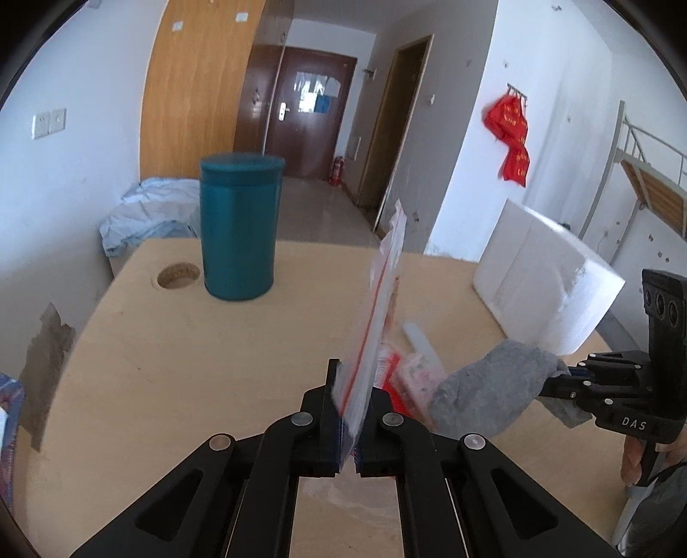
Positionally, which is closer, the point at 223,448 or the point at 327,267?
the point at 223,448

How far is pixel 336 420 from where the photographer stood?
80 mm

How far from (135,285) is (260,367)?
0.662 feet

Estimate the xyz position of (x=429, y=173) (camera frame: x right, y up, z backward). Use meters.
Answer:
(0.576, 0.866, -1.609)

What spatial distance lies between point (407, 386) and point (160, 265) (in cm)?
32.8

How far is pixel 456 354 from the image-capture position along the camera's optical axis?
27.5 cm

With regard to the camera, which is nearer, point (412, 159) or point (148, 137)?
point (148, 137)

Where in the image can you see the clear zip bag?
(378,309)

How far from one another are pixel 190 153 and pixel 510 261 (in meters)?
1.496

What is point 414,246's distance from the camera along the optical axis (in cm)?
181.4

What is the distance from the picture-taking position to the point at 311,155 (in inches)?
134.10

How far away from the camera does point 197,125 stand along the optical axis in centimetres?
99.3

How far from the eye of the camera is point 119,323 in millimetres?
198

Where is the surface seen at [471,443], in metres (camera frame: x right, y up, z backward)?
(0.038, -0.043, -0.064)

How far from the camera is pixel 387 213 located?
2.229 m

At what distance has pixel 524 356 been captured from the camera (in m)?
0.158

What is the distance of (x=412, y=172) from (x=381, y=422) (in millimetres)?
2071

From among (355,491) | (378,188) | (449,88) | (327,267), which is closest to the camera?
(355,491)
